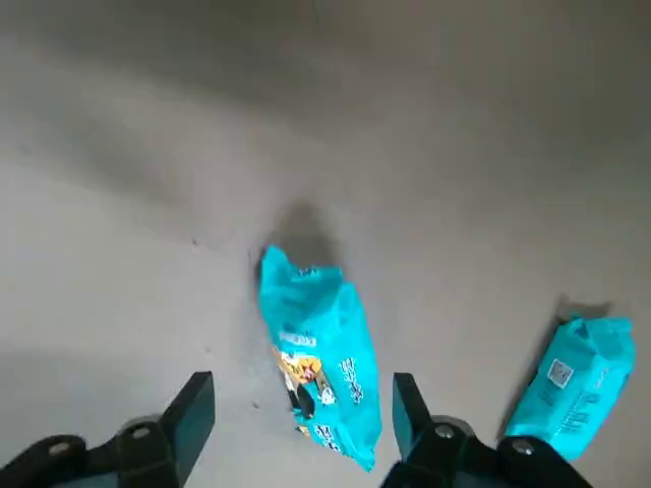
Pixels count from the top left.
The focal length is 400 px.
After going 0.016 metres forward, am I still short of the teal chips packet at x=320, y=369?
Yes.
